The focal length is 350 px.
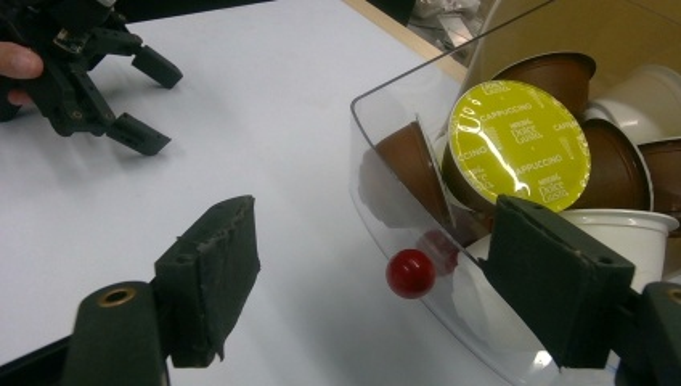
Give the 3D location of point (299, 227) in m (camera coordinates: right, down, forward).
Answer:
(-0.031, 0.026, 0.266)

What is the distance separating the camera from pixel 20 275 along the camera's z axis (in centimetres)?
21.4

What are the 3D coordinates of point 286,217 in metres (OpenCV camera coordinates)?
(-0.041, 0.019, 0.269)

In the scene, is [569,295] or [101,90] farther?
[101,90]

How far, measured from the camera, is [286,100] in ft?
1.182

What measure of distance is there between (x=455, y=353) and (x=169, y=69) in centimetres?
34.1

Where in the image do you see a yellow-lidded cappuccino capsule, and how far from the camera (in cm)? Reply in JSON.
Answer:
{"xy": [519, 145], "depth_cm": 11.4}

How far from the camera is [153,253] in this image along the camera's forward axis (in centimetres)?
23.6

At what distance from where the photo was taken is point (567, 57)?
6.33 inches

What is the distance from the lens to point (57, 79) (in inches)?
9.13

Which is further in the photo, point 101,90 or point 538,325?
point 101,90

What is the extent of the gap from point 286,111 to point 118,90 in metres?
0.160

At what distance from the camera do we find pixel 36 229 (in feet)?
0.766

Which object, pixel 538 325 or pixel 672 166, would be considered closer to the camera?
pixel 538 325

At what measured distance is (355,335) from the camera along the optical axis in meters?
0.223

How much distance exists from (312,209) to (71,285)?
16.4 cm

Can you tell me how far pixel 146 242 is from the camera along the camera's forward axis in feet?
0.788

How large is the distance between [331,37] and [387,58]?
7.9 cm

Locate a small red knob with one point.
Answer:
(411, 272)
